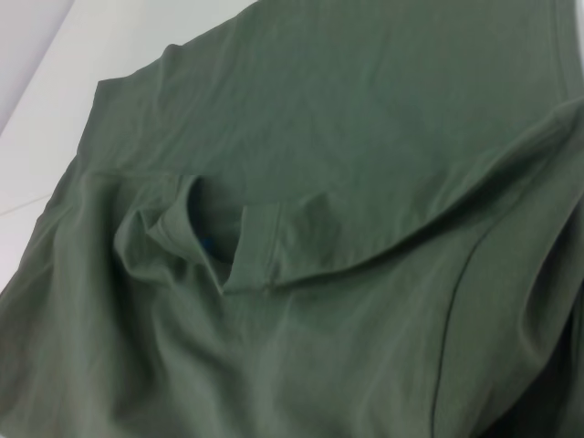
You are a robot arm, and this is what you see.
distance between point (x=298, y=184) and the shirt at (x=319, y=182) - 1.7 centimeters
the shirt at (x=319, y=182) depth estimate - 34.1 centimeters
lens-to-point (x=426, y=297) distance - 24.9 centimeters
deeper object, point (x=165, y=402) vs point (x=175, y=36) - Point (x=175, y=36)
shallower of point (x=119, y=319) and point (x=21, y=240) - Point (x=119, y=319)
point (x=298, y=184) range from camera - 35.3 centimeters
